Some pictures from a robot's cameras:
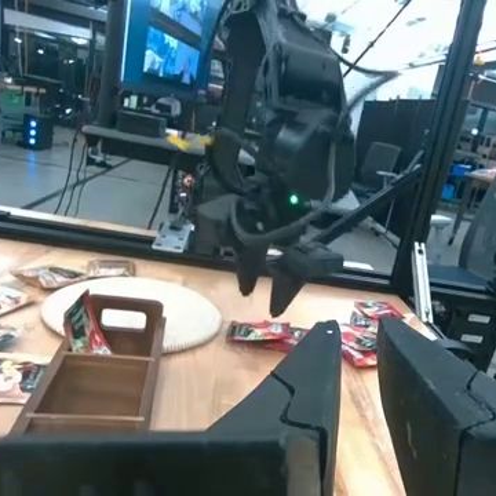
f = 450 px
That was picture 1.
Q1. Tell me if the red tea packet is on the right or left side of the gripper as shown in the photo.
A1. Left

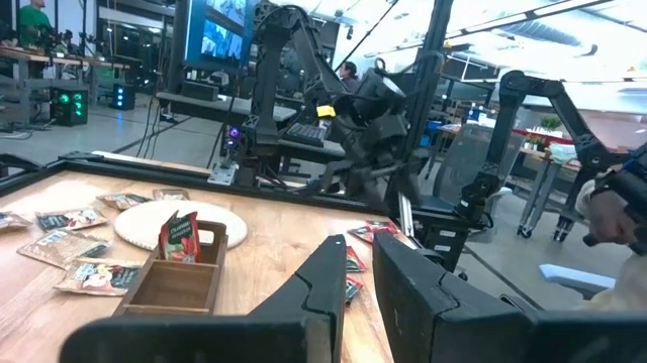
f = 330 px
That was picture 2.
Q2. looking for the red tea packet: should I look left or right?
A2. Left

